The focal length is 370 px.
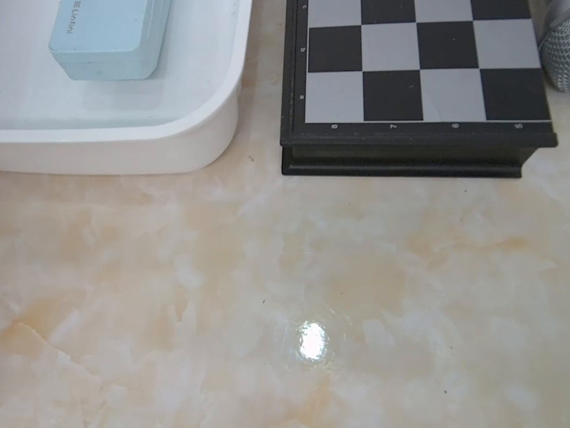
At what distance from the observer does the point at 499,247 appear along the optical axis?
0.251 meters

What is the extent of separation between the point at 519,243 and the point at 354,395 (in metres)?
0.139

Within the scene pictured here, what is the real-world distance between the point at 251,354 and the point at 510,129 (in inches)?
7.88

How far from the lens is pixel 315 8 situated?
0.281 m

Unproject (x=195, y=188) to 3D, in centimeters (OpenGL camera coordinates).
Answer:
(-6.7, 1.7, -27.4)

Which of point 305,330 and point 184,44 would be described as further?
point 184,44

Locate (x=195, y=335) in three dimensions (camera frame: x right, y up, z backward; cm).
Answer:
(-5.9, -7.4, -23.4)

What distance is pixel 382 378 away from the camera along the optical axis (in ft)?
0.729

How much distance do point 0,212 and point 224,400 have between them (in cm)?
22.0

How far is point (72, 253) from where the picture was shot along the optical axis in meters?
0.257

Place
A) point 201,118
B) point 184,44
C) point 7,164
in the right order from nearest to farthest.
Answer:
point 201,118, point 7,164, point 184,44

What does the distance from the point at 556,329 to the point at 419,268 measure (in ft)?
0.269

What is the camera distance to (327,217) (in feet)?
0.860

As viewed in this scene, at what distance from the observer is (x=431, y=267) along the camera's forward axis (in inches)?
9.74

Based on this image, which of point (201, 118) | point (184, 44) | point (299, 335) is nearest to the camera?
point (201, 118)

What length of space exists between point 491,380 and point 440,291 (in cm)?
5.4

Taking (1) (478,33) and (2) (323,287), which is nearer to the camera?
(2) (323,287)

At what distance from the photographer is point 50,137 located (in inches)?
8.12

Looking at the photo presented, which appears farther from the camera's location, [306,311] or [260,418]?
[306,311]

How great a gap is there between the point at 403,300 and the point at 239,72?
0.533 ft

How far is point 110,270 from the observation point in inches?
9.92

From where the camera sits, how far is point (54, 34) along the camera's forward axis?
0.829 feet

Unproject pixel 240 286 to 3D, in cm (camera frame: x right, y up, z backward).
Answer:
(-3.1, -4.5, -24.5)
